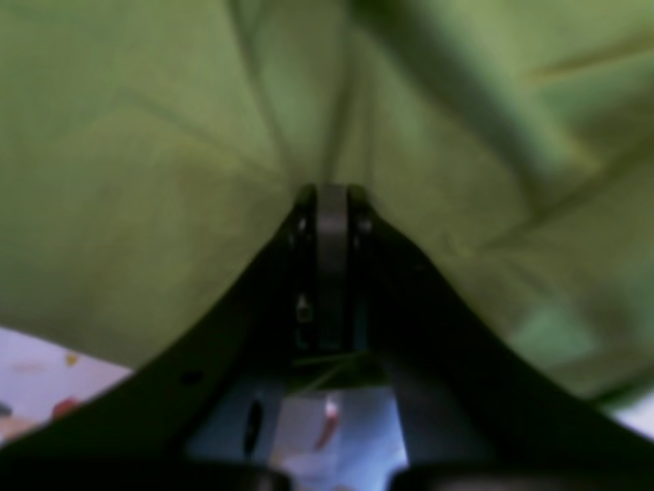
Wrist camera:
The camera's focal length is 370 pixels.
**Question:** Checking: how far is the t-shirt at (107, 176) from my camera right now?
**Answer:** It's roughly 0.132 m from the lens.

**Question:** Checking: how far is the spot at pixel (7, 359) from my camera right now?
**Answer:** It's roughly 0.135 m from the lens.

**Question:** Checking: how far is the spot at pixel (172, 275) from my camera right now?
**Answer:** It's roughly 0.129 m from the lens.

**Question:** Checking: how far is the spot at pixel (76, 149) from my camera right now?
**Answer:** It's roughly 0.134 m from the lens.

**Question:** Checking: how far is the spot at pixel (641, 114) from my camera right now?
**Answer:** It's roughly 0.113 m from the lens.

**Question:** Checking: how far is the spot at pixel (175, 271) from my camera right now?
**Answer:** It's roughly 0.129 m from the lens.

